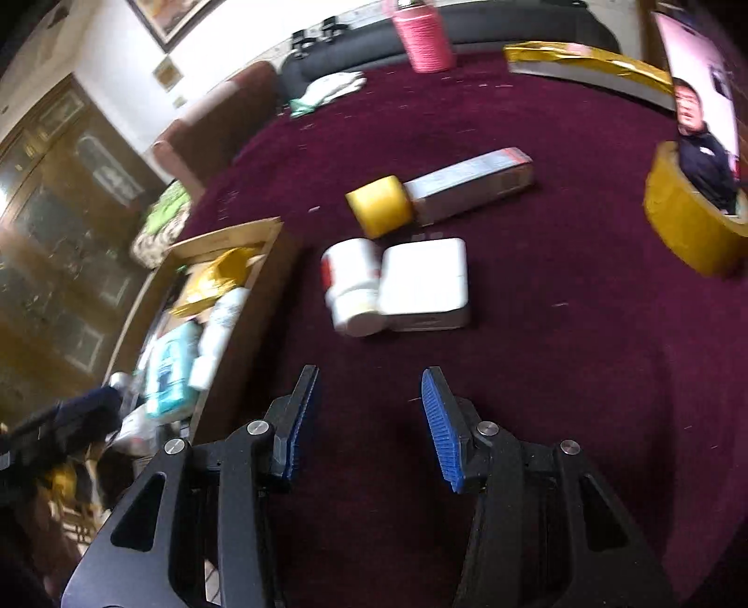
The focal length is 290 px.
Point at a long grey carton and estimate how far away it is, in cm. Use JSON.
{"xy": [472, 185], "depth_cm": 18.8}
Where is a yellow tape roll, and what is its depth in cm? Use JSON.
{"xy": [381, 206], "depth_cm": 19.5}
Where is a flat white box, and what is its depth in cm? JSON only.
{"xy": [426, 281], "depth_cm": 15.9}
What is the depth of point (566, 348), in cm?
13.1
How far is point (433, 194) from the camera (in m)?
0.189
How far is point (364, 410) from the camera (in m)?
0.158
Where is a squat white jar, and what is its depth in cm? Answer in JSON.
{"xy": [351, 285], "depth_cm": 16.8}
